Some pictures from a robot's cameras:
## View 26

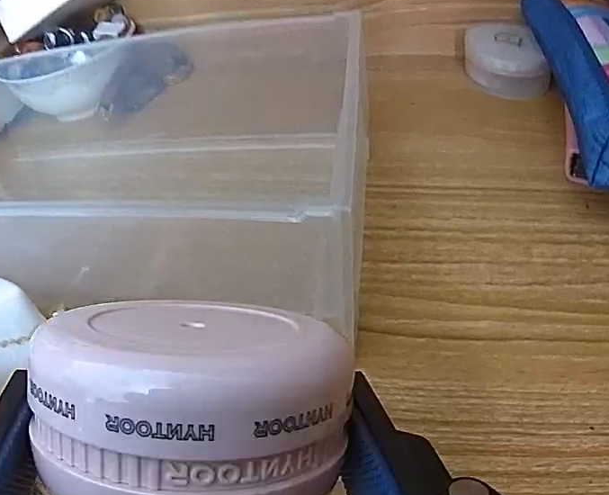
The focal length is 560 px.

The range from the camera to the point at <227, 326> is 9.8 centimeters.
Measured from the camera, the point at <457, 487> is 7.9 centimeters away.
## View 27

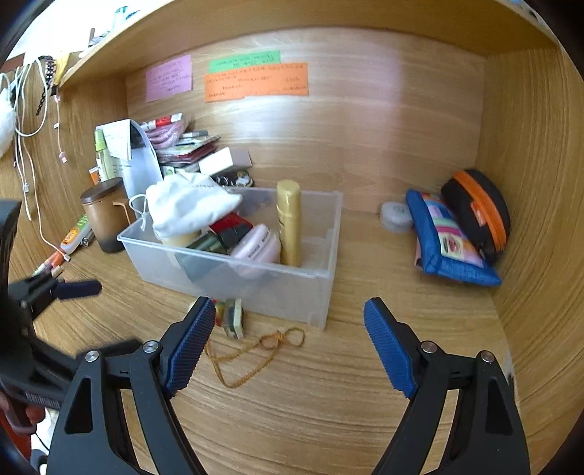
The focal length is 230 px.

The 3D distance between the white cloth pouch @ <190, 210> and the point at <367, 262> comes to 23.0 centimeters.
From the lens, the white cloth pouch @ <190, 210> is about 22.7 centimeters away.
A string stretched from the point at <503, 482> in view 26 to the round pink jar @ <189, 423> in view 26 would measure 14.2 centimeters.
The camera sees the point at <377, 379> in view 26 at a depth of 20.6 centimeters.
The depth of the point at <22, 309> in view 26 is 19.4 centimeters.
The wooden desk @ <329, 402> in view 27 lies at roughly 14.8 centimeters from the camera.
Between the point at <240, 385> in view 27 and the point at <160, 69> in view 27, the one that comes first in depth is the point at <240, 385> in view 27.
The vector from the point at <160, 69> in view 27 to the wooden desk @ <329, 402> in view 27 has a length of 63.2 centimeters.
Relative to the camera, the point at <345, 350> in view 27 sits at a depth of 18.9 centimeters.
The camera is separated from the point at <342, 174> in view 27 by 38.5 centimeters.
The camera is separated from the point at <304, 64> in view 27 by 28.9 centimeters.
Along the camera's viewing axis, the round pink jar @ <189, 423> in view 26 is 7.2 centimeters out.
